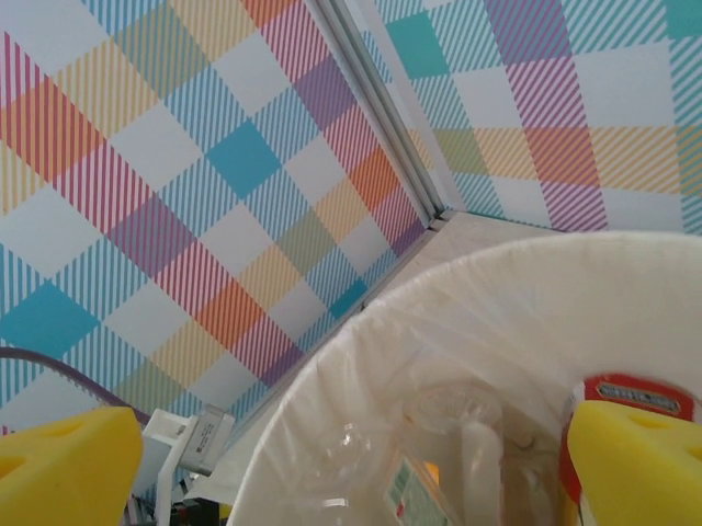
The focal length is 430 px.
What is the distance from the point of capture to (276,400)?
26.67 inches

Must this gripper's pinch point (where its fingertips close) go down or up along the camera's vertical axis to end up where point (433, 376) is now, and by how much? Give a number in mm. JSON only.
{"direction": "down", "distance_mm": 34}

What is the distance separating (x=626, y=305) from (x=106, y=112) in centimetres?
58.9

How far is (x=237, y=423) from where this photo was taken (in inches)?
29.51

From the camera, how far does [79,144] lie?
0.532 metres

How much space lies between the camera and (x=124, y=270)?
0.595m

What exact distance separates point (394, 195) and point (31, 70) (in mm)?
571

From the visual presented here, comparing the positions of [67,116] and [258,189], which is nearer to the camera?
[67,116]

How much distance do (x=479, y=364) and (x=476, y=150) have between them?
0.473m

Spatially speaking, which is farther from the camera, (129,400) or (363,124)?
(363,124)

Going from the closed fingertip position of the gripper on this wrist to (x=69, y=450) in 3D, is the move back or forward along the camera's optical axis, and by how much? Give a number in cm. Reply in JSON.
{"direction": "back", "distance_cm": 2.0}

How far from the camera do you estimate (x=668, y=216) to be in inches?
19.63

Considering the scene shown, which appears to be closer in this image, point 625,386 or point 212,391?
point 625,386

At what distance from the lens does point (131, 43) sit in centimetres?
53.5

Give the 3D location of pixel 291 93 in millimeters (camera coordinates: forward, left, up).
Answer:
(663, 84, 264)

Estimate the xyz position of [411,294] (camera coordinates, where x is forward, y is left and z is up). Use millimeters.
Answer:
(243, -37, -17)

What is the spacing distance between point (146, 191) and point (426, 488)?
1.749 ft

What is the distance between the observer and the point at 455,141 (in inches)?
27.08

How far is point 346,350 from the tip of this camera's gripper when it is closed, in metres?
0.143

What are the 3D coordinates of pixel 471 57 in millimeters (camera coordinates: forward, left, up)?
(547, -160, 265)

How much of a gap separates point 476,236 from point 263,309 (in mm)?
379

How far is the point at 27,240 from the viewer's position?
1.731 ft

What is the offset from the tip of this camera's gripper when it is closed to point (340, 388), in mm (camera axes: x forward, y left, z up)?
(140, 4, -32)

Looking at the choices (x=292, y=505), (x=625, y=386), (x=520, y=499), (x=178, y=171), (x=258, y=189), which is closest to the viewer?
(x=292, y=505)

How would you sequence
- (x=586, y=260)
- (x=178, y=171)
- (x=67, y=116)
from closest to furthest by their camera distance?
(x=586, y=260) < (x=67, y=116) < (x=178, y=171)

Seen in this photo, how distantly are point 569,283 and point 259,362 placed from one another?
60.7cm

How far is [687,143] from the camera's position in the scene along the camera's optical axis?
42.8 cm
